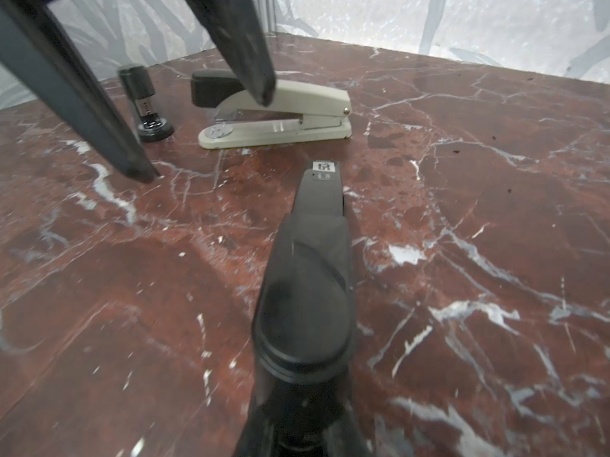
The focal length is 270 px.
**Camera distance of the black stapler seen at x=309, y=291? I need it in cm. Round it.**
8 cm

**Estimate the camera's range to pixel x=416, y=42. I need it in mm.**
483 mm

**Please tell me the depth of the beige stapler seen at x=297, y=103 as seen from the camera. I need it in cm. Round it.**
25 cm

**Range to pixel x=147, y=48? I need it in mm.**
529 mm

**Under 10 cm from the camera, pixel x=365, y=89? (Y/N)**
N

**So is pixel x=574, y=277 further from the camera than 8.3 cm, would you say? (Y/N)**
Y

